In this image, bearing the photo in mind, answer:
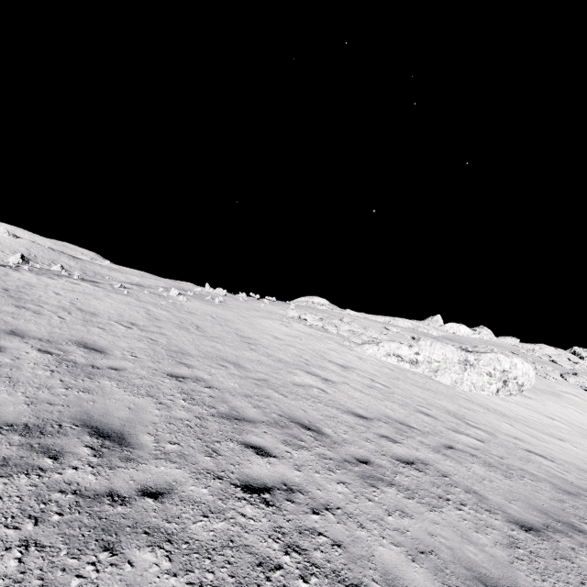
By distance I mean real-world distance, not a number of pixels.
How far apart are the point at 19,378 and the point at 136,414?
6.94 ft

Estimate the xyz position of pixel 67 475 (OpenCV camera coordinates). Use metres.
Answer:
(-2.58, 2.08, 3.35)

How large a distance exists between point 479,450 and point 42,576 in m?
10.7

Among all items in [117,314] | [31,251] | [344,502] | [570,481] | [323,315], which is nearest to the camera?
[344,502]

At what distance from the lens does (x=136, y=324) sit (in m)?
11.2

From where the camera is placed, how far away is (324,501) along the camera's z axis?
433cm

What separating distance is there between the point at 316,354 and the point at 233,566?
1238cm

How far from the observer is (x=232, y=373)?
29.5 ft

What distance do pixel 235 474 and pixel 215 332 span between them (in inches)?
378

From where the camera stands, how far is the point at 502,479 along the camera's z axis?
7430 mm

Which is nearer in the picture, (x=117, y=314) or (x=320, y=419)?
(x=320, y=419)

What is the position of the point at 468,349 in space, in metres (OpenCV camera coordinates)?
(11.99, 3.87, 20.14)

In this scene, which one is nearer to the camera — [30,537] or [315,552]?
[30,537]

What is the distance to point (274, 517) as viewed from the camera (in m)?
3.69

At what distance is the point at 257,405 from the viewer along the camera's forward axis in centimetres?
715

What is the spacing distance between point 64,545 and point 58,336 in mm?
6719

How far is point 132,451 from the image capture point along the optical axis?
4.11m

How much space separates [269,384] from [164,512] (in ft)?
19.1

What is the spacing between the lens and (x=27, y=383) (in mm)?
5012

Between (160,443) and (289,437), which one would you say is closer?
(160,443)

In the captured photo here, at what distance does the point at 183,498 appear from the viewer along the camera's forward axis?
11.6 feet

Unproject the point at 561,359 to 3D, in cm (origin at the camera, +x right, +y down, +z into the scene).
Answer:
(3728, 911, 4078)

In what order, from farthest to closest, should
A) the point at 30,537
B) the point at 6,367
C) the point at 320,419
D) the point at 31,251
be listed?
the point at 31,251 → the point at 320,419 → the point at 6,367 → the point at 30,537
